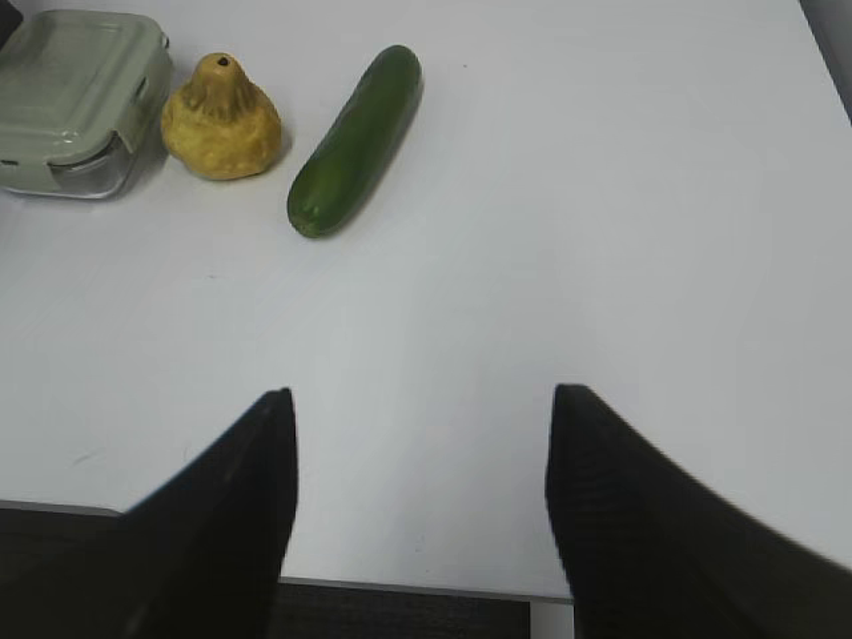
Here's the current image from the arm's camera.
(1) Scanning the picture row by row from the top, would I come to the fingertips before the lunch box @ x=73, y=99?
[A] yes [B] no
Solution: B
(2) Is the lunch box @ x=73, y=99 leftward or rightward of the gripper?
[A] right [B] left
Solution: B
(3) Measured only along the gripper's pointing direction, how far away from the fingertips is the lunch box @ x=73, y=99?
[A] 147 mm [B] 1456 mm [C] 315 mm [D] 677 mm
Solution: C
